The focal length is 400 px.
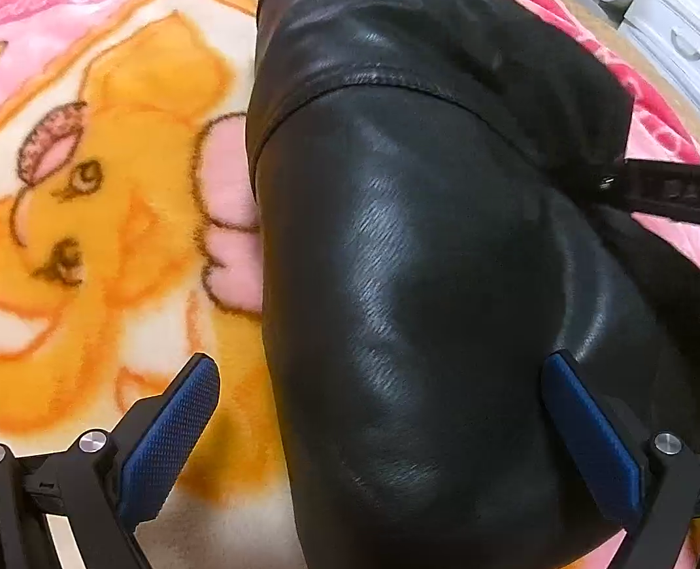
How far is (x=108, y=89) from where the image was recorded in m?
0.215

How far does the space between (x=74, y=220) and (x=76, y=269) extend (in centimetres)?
3.0

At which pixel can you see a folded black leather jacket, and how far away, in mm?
(430, 239), 101 mm

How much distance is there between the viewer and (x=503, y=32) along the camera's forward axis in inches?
5.57

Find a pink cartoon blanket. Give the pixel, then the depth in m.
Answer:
(50, 159), 0.180 m

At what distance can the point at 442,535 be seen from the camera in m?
0.080

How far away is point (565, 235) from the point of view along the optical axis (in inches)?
4.90

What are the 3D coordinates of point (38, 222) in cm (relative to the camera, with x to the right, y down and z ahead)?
(-16.3, -2.7, 16.2)

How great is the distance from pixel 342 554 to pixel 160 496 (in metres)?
0.047

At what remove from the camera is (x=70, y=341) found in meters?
0.142

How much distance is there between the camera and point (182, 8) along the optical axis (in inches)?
10.87

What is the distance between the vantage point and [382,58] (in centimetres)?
11.9

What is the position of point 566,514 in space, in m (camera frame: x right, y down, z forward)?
(0.059, 0.067, 0.088)

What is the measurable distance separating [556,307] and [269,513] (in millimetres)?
122

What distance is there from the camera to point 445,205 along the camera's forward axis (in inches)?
4.14

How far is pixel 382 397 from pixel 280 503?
0.252 feet

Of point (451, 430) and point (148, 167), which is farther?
point (148, 167)

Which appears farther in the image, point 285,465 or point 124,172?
point 124,172
